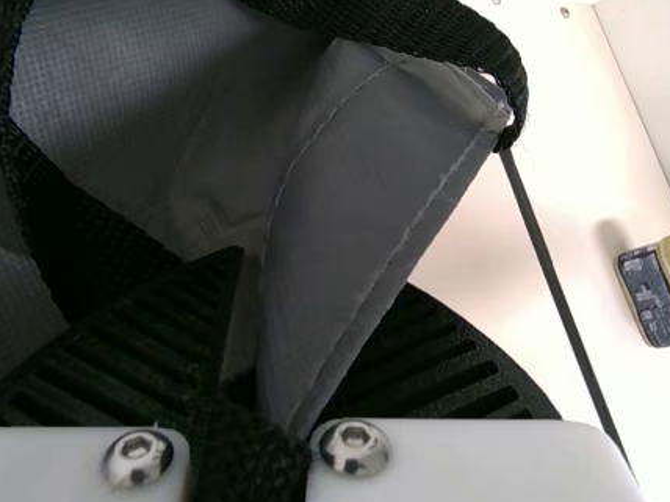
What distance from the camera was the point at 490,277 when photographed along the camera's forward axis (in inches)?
18.68

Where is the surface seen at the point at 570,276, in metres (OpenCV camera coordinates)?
(0.207, 0.021, 0.541)

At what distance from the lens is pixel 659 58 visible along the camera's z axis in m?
0.713

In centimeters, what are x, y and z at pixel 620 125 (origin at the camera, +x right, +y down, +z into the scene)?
(32.8, -14.4, 69.6)

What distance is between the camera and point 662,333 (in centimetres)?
60.1

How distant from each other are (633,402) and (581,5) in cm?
47.7

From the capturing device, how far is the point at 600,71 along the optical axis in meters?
0.707

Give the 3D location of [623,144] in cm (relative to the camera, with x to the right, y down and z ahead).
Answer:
(32.5, -12.0, 68.3)

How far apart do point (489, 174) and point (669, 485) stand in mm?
310

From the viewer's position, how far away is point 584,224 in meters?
0.581

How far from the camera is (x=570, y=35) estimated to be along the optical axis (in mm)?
690

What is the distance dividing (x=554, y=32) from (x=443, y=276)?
0.385m

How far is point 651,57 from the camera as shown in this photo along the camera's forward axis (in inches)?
28.29

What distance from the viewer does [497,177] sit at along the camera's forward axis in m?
0.516

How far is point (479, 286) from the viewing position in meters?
0.464
